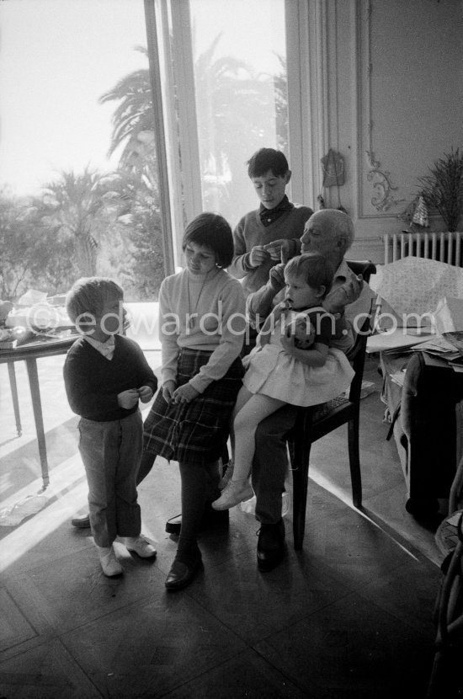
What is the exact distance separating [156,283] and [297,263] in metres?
3.21

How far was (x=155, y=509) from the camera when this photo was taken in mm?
2484

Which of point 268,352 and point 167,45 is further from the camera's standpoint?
point 167,45

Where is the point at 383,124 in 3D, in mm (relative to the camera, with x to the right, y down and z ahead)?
(1329, -1969, 5113)

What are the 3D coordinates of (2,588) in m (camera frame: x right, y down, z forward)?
(-0.77, 0.80, 1.95)

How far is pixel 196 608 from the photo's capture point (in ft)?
5.94

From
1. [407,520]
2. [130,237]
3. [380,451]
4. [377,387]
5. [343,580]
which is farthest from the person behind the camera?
[130,237]

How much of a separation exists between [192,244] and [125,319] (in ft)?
1.16

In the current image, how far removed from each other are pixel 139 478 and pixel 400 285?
2.17m

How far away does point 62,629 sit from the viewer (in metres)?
1.73

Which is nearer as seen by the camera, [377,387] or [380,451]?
[380,451]

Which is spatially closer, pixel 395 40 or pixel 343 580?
pixel 343 580

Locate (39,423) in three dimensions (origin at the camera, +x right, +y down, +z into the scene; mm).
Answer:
(-866, 333, 2645)

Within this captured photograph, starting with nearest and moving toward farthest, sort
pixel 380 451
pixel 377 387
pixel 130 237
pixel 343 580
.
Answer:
pixel 343 580 < pixel 380 451 < pixel 377 387 < pixel 130 237

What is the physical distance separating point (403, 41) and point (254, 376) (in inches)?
168

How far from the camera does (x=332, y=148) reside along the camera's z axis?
5.19 meters

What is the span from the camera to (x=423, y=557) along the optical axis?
205 centimetres

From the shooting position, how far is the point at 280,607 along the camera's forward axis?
5.90ft

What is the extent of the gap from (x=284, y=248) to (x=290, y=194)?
10.5 ft

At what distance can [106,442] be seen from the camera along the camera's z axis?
194cm

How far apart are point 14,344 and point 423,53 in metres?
4.38

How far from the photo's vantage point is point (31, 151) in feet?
15.7

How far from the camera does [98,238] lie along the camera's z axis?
4949 mm
